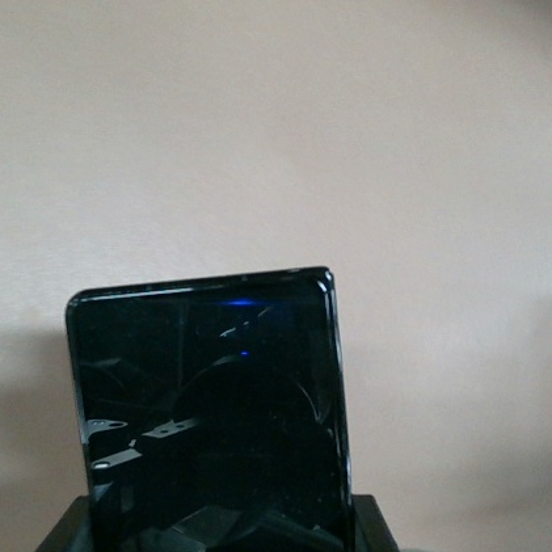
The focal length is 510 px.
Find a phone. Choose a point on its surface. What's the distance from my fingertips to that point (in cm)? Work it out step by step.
Where the fingertips would meet: at (227, 512), depth ≈ 16.4 cm
Phone: at (210, 376), depth ≈ 13.3 cm
Forward = object depth - fingertip depth = 13.3 - 16.4 = -3.1 cm
Right of the fingertips ≈ -0.3 cm
Down from the fingertips ≈ -4.8 cm
Straight-line distance = sqrt(forward^2 + right^2 + down^2) = sqrt((-3.1)^2 + (-0.3)^2 + (-4.8)^2) = 5.7 cm
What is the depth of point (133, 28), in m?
0.24
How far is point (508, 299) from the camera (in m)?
0.35
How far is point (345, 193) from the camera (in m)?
0.30
